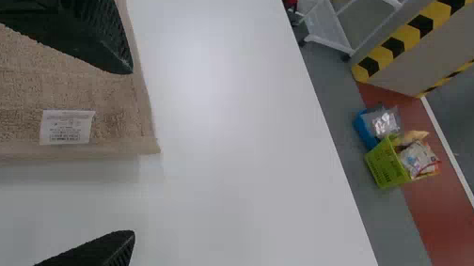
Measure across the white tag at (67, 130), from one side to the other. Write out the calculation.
Real size: about 2.1 cm
Opposite edges: (67, 110), (67, 143)
Apparent size = 143 - 110 = 33 px
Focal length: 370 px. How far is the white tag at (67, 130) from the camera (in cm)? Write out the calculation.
Distance = focal length * real size / apparent size = 370 * 2.1 / 33 = 23.5 cm
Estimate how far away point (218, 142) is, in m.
0.30
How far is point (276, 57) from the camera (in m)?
0.41
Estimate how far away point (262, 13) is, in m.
0.44
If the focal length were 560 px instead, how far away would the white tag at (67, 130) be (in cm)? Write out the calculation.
Distance = focal length * real size / apparent size = 560 * 2.1 / 33 = 35.6 cm
